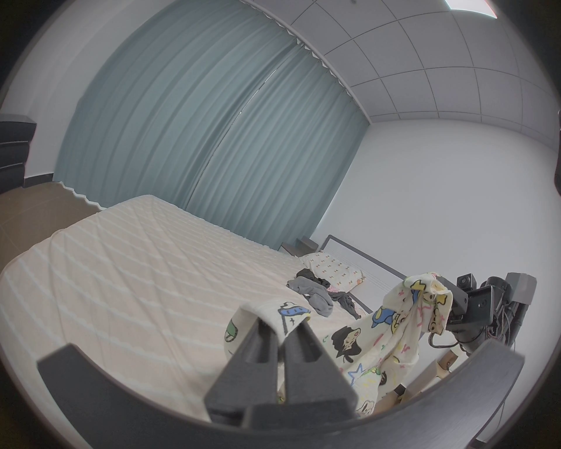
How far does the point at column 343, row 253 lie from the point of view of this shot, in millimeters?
1645mm
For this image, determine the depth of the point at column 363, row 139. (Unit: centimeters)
210.8cm
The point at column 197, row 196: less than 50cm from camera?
no
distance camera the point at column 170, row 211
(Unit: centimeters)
95.9cm
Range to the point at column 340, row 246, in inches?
67.6in
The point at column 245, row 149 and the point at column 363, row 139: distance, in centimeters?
196.1cm
